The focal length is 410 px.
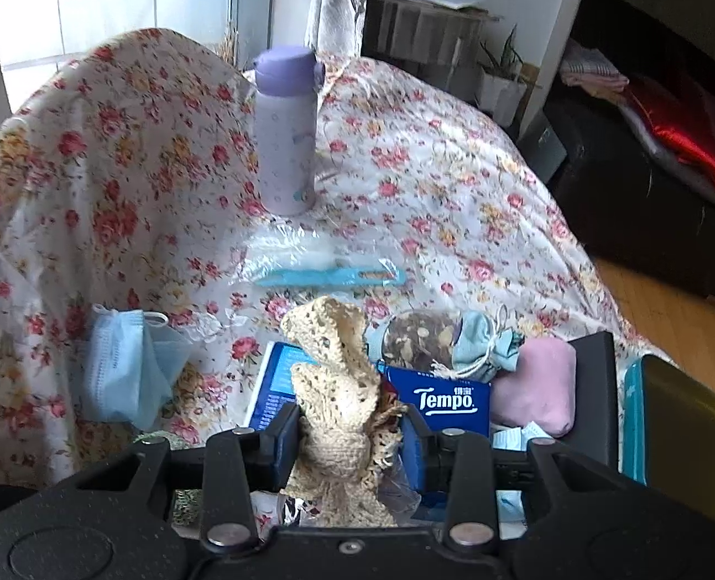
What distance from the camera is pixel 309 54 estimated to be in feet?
1.08

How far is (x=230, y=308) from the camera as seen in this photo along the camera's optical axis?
35.4 centimetres

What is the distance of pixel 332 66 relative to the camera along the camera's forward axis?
66.9 centimetres

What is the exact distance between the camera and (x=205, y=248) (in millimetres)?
377

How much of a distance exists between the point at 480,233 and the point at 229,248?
28.2 cm

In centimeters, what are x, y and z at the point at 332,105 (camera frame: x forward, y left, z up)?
(57.4, 3.6, 27.7)

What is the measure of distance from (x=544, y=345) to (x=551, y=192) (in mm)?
863

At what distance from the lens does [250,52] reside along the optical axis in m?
1.19

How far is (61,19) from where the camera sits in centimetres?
120.4

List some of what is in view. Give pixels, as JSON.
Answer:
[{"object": "beige lace cloth", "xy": [343, 399]}]

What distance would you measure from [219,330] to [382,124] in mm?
389

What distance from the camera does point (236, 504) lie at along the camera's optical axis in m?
0.07

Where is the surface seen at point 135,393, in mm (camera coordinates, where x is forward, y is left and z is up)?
(240, 148, -67)

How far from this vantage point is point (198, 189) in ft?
1.27

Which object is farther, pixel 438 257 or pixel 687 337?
pixel 687 337

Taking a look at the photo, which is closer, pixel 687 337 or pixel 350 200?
pixel 350 200

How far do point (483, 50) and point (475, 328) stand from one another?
1056mm

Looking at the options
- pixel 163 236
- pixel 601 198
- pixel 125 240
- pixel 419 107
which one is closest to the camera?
pixel 125 240
